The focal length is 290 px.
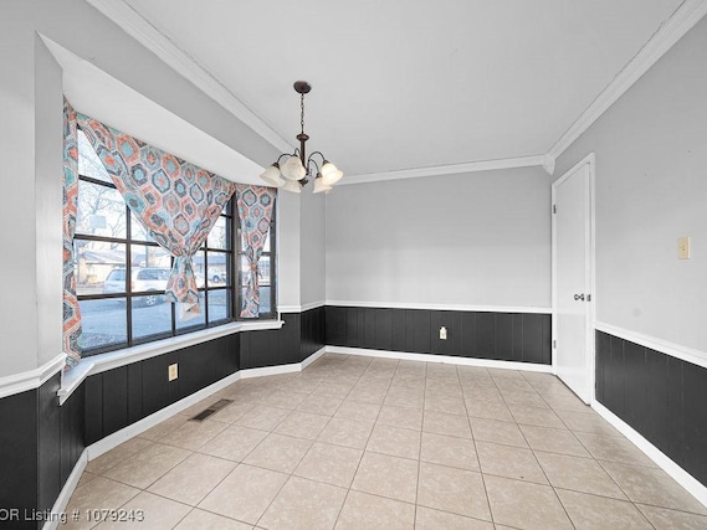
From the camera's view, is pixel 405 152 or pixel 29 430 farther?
pixel 405 152

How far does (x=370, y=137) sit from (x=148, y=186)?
6.94ft

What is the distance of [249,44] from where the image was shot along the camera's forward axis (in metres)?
1.77

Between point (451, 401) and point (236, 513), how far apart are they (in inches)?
79.2

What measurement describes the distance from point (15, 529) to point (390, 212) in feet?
13.1

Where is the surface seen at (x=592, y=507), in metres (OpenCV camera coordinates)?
(1.26, 1.29, 1.55)

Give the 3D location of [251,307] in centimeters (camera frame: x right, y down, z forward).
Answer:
(-120, 49, 330)

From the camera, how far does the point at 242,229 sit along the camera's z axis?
3.24 meters

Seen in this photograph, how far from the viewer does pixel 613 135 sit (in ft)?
7.60

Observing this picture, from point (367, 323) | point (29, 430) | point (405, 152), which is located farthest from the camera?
point (367, 323)

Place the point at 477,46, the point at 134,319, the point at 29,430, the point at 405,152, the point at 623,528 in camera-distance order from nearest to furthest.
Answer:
1. the point at 29,430
2. the point at 623,528
3. the point at 477,46
4. the point at 134,319
5. the point at 405,152

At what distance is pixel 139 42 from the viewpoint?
5.47 feet

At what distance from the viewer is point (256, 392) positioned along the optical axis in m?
2.87

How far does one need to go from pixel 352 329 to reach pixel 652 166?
3.43 meters

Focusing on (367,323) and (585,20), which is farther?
(367,323)

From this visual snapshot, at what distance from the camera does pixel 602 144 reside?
247cm

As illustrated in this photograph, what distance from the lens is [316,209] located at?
405 centimetres

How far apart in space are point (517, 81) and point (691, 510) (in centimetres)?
279

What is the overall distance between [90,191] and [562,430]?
3977 mm

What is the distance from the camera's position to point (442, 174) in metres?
3.89

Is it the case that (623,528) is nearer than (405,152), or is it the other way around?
(623,528)

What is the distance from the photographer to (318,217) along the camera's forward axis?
4.14 metres

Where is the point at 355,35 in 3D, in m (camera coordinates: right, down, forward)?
(0.01, -1.38, 1.71)
